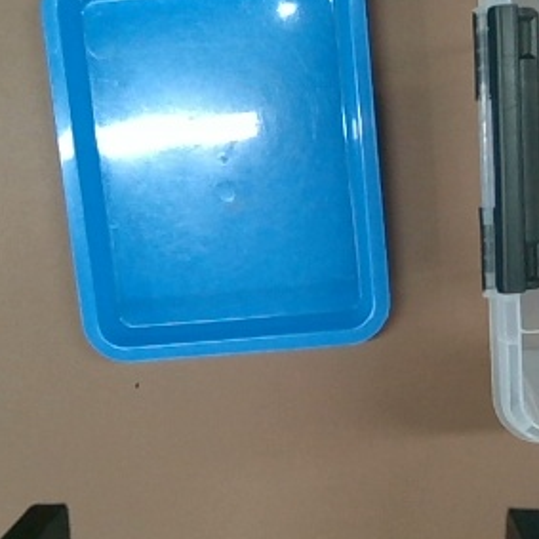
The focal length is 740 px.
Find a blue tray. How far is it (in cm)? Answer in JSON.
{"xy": [210, 69], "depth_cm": 62.5}
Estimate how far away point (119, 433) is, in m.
0.67
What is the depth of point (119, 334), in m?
0.65
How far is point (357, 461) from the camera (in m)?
0.67
